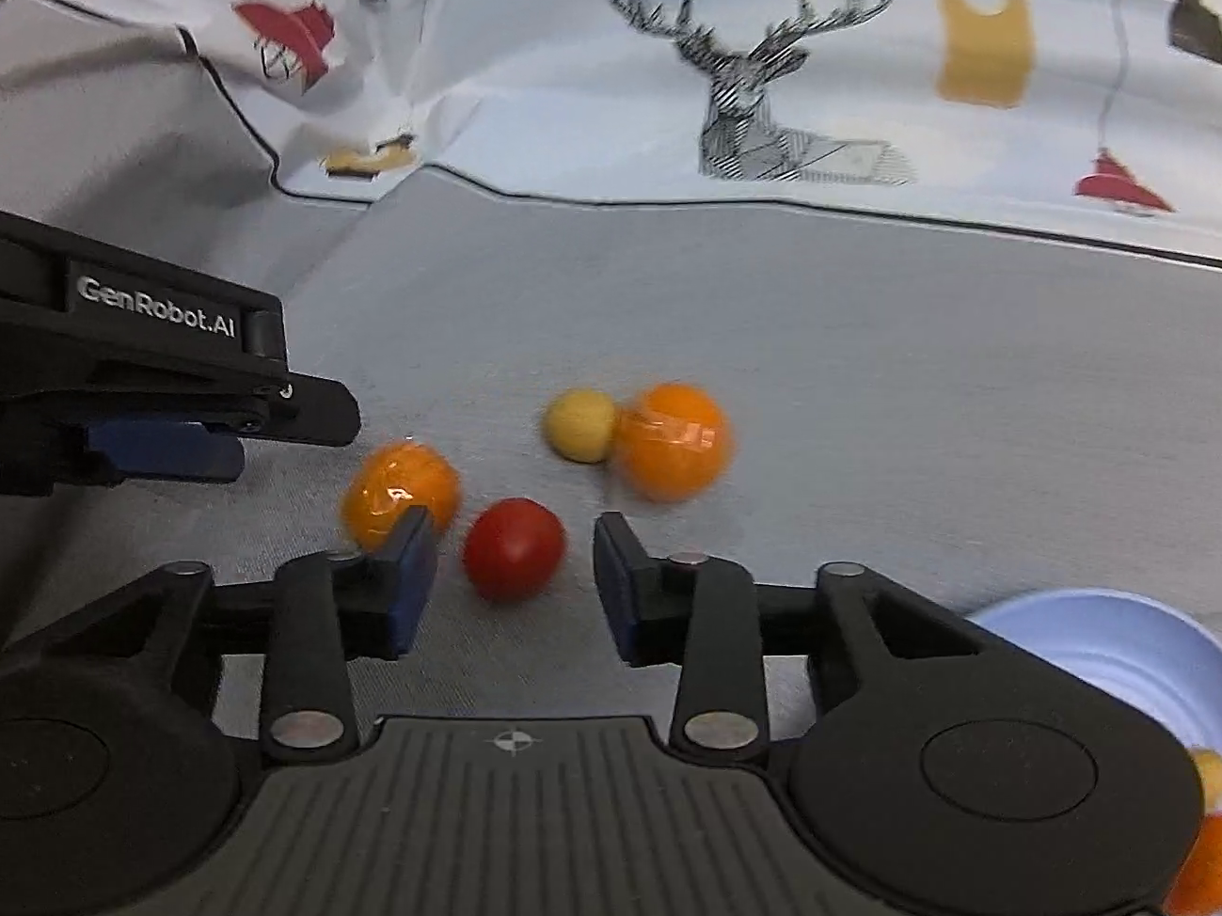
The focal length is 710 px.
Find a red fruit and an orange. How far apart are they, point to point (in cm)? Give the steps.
Red fruit: pixel (512, 548), depth ≈ 20.9 cm
Orange: pixel (400, 482), depth ≈ 22.1 cm
Difference across the image ≈ 4.0 cm
Depth difference = 22.1 − 20.9 = 1.2 cm
Distance = √(difference across the image² + depth difference²) = √(4.0² + 1.2²) = 4.2 cm
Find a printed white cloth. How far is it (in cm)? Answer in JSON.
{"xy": [710, 11], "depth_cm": 38.5}
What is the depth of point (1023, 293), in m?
0.266
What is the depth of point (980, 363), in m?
0.249
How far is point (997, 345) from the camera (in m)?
0.252
